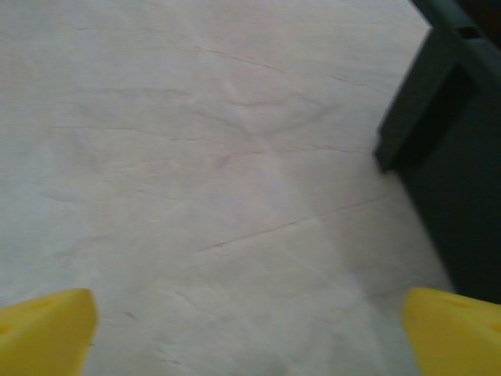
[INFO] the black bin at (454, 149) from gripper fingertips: 10.0 cm
